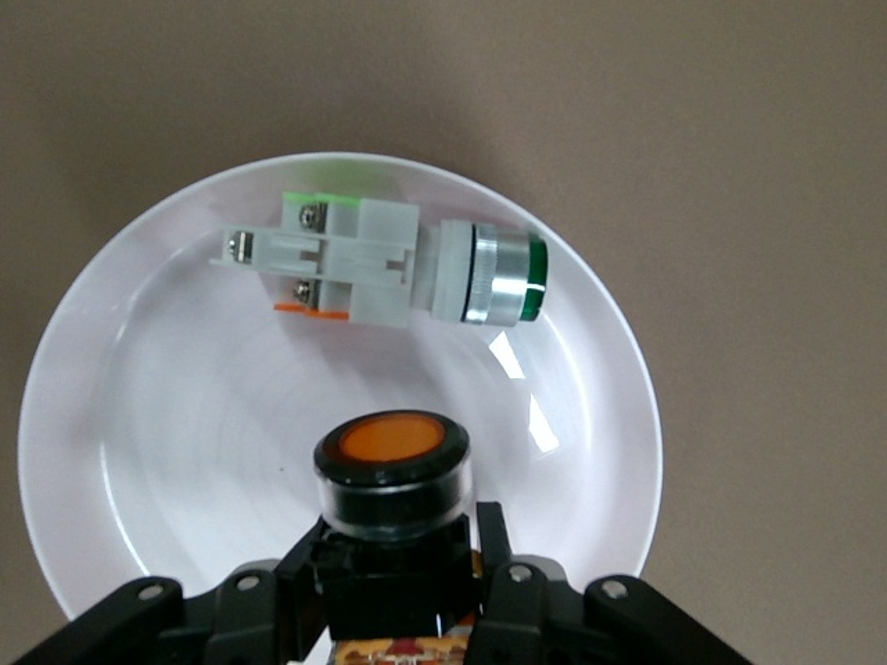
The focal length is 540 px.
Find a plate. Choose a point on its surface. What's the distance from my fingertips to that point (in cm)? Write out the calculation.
Where the fingertips would meet: at (411, 530), depth ≈ 16.4 cm
Plate: at (180, 402), depth ≈ 16.5 cm
Ahead = object depth - fingertip depth = 16.5 - 16.4 = 0.1 cm
Right of the fingertips ≈ -7.1 cm
Down from the fingertips ≈ -3.9 cm
Distance = √(ahead² + right² + down²) = √(0.1² + (-7.1)² + (-3.9)²) = 8.1 cm
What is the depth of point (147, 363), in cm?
16.1
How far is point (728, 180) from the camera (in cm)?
16.2
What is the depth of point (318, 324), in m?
0.163
